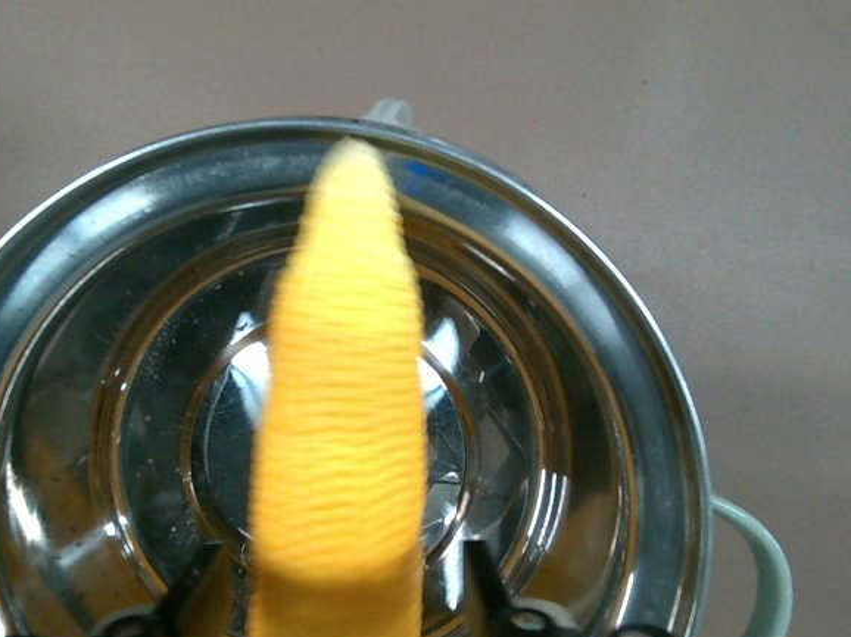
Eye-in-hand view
the corn near (339, 427) from gripper fingertips: 4.5cm
